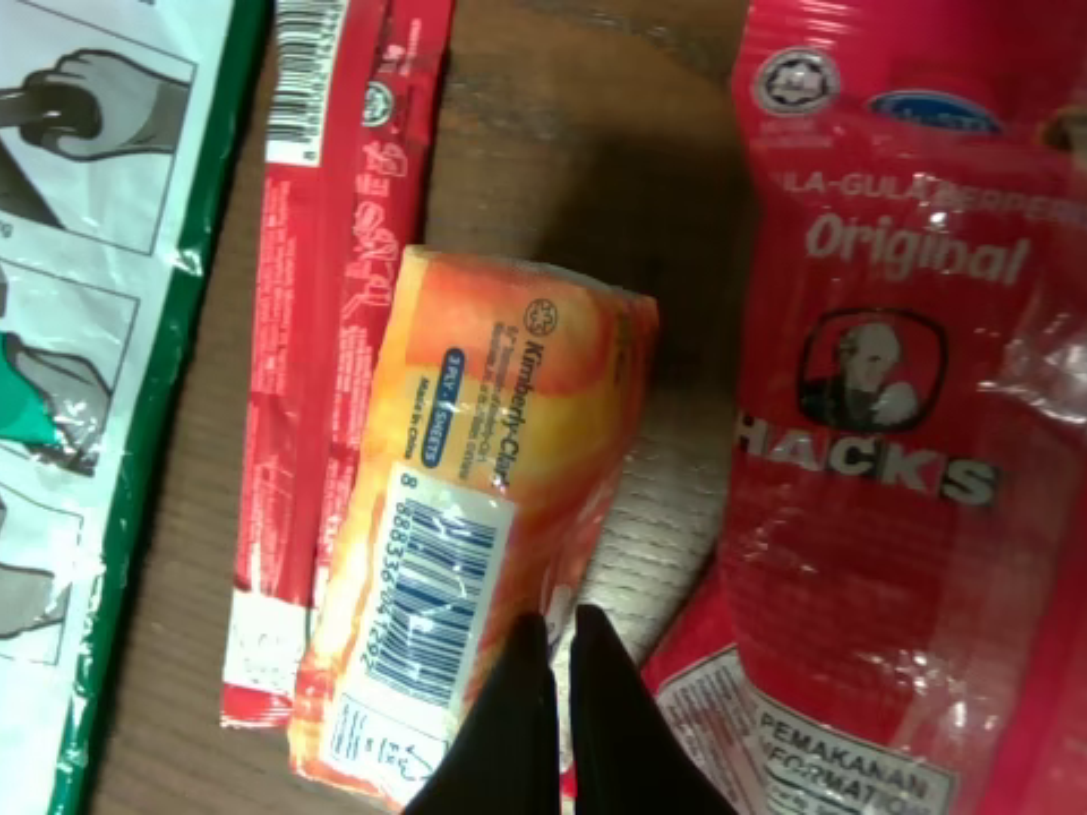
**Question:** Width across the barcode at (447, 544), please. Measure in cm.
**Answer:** approx. 1.2 cm

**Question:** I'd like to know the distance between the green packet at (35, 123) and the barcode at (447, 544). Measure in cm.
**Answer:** approx. 12.2 cm

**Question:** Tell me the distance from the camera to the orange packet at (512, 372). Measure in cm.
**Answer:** approx. 8.4 cm

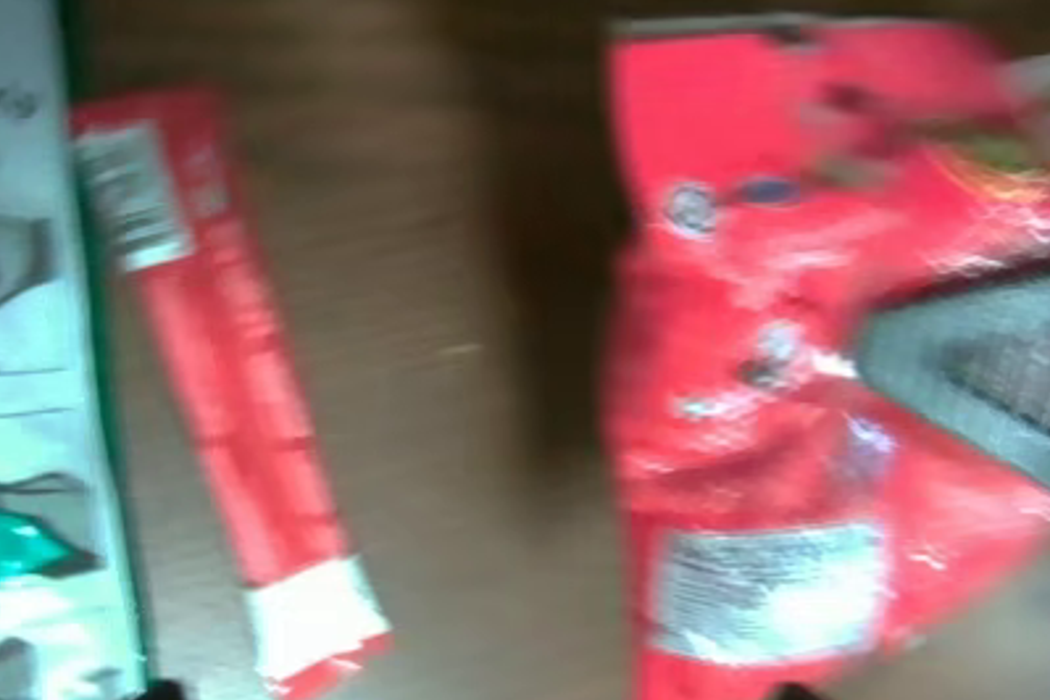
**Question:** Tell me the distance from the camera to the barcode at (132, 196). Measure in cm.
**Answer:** approx. 19.9 cm

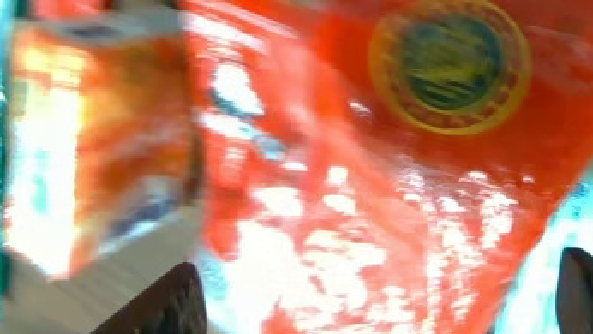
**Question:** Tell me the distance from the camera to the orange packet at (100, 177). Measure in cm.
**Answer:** approx. 15.5 cm

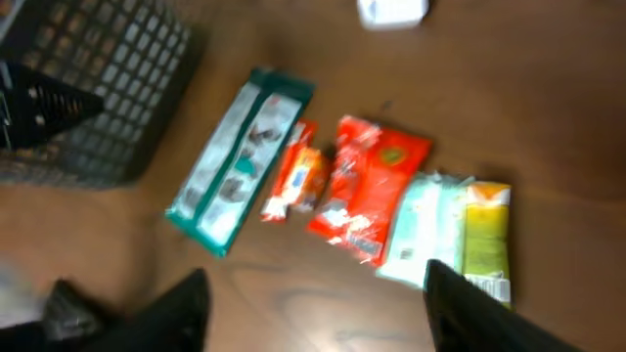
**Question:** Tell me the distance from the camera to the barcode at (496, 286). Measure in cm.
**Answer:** approx. 28.2 cm

